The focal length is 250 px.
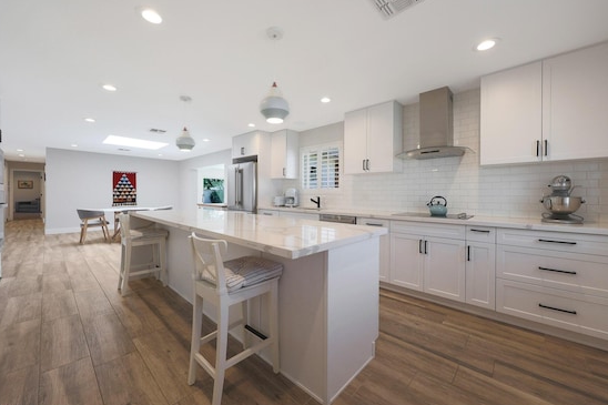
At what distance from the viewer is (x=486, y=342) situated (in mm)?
1945

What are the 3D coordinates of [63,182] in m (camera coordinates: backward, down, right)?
(-7.30, -0.59, -6.88)

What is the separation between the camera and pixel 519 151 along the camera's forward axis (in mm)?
2303

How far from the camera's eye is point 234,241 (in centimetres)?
139

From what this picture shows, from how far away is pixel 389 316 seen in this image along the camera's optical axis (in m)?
2.35

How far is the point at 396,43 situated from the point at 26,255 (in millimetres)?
6562

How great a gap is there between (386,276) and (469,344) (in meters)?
1.07

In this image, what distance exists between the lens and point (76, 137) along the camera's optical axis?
560 cm

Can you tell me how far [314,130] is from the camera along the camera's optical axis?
15.3ft

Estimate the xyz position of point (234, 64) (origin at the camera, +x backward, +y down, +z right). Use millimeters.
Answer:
(-2430, -1352, -677)

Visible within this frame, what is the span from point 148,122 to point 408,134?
4.32 meters

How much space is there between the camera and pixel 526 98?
7.41 ft

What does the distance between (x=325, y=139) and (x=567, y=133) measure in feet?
10.2

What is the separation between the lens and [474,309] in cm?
239

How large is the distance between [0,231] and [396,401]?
4424mm

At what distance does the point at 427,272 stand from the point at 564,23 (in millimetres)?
2291

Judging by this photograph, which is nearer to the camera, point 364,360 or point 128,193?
point 364,360

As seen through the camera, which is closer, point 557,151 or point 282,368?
point 282,368

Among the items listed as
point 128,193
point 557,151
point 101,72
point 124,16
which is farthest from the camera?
point 128,193

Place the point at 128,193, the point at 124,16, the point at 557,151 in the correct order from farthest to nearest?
the point at 128,193, the point at 557,151, the point at 124,16

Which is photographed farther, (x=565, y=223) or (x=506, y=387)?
(x=565, y=223)

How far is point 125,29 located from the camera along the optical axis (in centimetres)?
193

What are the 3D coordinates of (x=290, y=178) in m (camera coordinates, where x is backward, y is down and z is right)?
(-4.81, -0.48, -0.26)
